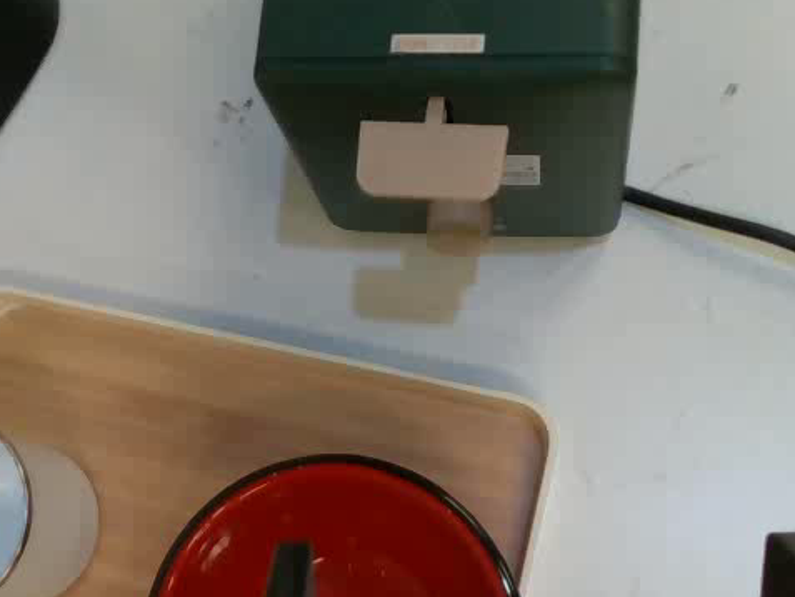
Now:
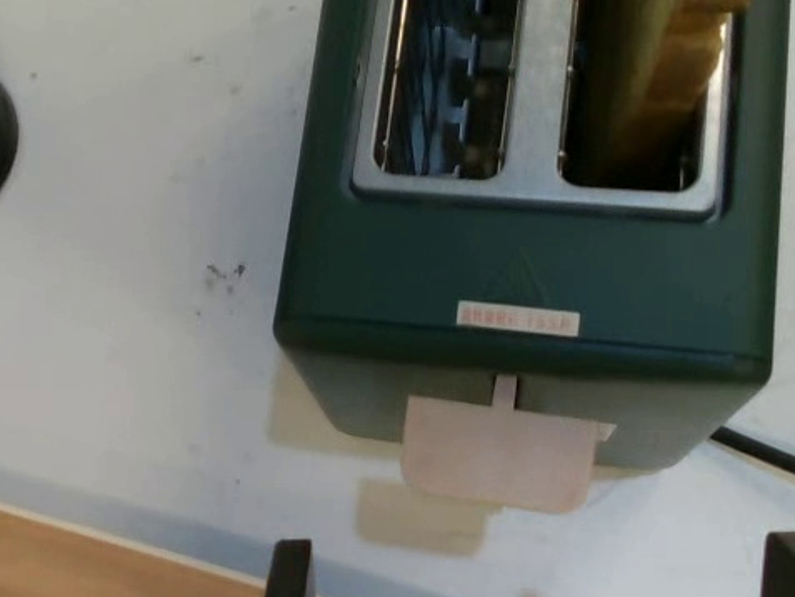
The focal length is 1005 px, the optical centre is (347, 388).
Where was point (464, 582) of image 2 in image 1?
[444, 343]
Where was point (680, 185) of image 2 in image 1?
out of view
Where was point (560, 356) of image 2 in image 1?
[473, 71]
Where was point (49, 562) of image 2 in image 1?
[103, 350]
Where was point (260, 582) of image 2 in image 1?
[282, 346]
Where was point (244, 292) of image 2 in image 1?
[252, 121]
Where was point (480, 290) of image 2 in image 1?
[407, 24]
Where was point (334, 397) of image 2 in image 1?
[317, 163]
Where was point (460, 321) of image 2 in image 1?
[393, 50]
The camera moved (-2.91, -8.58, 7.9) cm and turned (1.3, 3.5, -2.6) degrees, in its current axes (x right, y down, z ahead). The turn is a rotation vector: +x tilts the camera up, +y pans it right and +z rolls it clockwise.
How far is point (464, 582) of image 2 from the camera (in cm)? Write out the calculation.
Same point in image 1: (444, 343)
Lens distortion: small
Without the rotation = (444, 343) rotated by (-1.3, -3.5, 2.6) degrees = (384, 369)
Disparity in y = 369 - 582 = -213 px
Pixels from centre = 369 - 388 = -19 px
Depth = (focal length * move down - pixels from centre * move ahead) / disparity = (1005 * (-8.58) - (-19) * 7.9) / (-213) = (-8622.9 - (-150.1)) / (-213) = -8472.8 / (-213) = 39.8 cm
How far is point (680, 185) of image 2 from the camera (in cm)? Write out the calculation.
Same point in image 1: out of view, so can't triangulate
Depth ~ 27.4 cm
